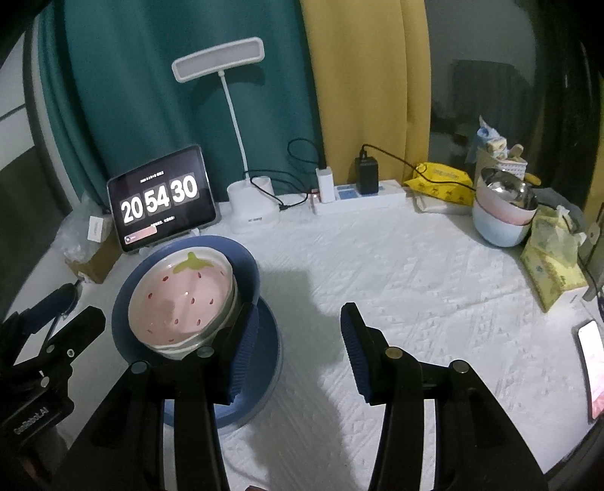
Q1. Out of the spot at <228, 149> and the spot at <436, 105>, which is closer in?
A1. spot at <228, 149>

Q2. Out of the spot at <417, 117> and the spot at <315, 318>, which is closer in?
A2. spot at <315, 318>

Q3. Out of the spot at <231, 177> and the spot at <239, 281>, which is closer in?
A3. spot at <239, 281>

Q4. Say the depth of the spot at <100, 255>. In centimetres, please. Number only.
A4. 36.9

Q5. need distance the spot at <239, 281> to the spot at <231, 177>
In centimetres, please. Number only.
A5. 33.8

